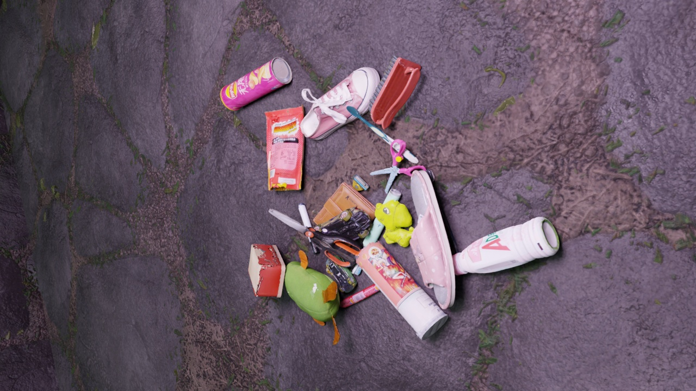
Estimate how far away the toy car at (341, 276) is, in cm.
114.8
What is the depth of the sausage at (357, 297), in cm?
112.2
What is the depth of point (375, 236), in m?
1.08
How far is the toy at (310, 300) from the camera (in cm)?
115.5
